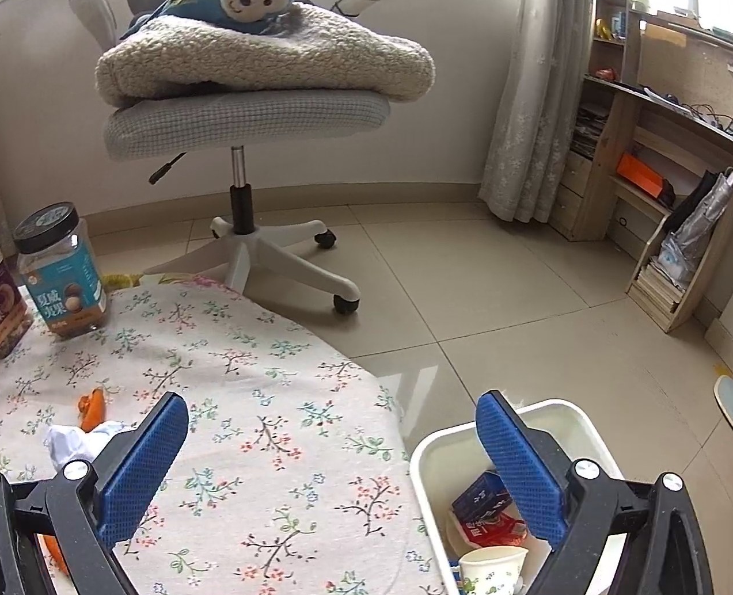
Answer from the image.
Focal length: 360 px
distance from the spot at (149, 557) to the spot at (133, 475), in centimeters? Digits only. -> 23.2
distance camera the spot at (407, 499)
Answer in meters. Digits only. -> 0.267
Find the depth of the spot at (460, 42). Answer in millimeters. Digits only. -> 1089
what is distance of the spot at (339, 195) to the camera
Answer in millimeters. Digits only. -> 1343
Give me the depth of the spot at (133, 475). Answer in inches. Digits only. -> 2.6
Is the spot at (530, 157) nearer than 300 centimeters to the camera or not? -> yes
